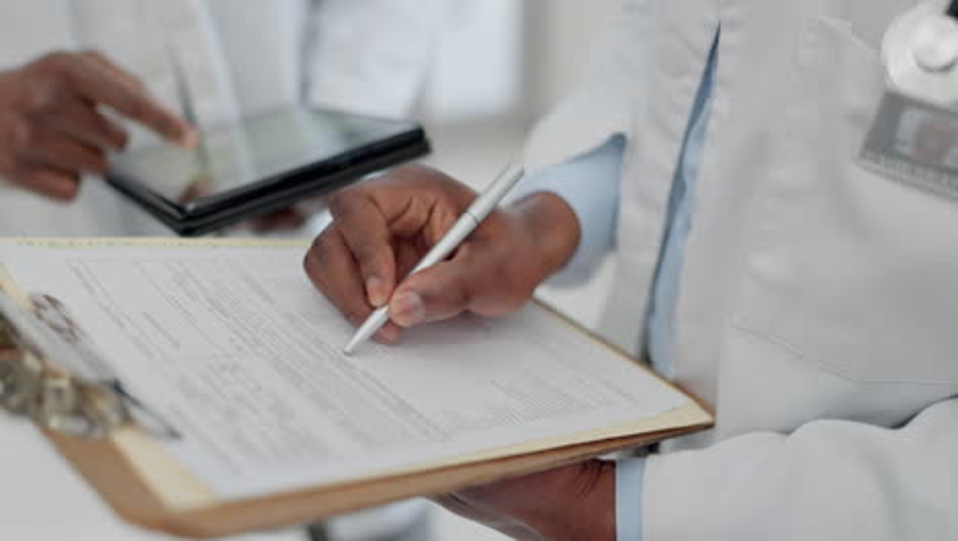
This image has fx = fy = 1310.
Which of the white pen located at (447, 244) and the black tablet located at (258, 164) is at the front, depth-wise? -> the white pen
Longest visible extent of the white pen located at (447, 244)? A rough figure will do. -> ~0.14m
